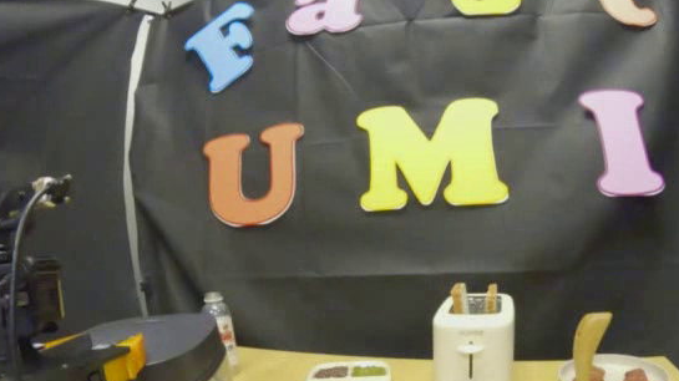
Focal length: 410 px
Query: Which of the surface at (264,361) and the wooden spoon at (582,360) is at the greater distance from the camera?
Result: the surface at (264,361)
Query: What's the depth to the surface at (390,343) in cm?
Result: around 89.1cm
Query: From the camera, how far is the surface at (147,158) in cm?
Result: around 119.5cm
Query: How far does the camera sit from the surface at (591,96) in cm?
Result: around 82.7cm
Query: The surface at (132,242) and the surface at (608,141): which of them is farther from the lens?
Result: the surface at (132,242)
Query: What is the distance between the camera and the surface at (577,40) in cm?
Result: around 87.7cm
